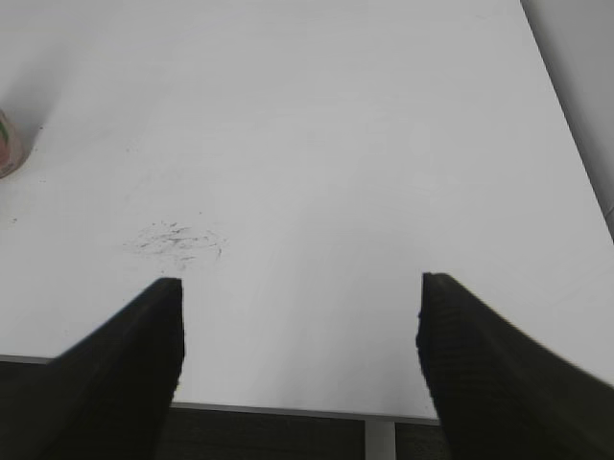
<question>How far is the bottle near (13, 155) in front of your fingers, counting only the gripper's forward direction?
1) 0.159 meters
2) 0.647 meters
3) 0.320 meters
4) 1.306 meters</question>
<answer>3)</answer>
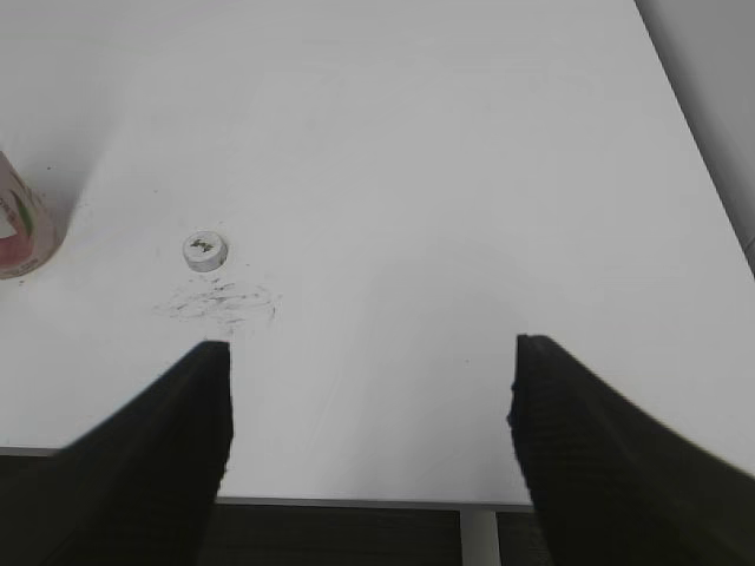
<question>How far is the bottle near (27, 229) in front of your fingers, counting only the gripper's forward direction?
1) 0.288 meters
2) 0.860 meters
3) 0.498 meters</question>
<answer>1)</answer>
